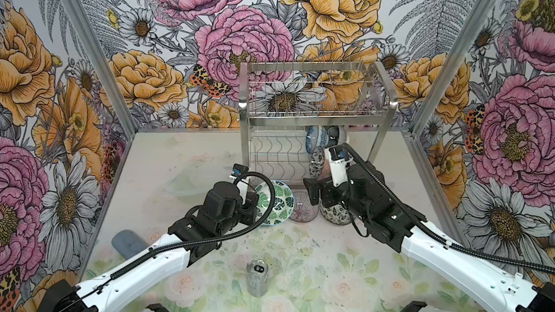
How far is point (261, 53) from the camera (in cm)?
100.7
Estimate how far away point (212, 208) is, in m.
0.60
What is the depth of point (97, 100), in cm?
100.9
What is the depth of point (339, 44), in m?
0.99
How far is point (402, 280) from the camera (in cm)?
85.7
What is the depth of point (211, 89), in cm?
111.8
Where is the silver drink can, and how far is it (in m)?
(257, 268), 0.728 m
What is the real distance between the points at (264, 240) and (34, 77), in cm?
75.1
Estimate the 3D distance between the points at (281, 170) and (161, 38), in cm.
59.2
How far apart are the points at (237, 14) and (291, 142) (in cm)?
48.2
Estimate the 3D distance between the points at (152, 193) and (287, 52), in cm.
66.5
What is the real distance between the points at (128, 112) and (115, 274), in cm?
85.4
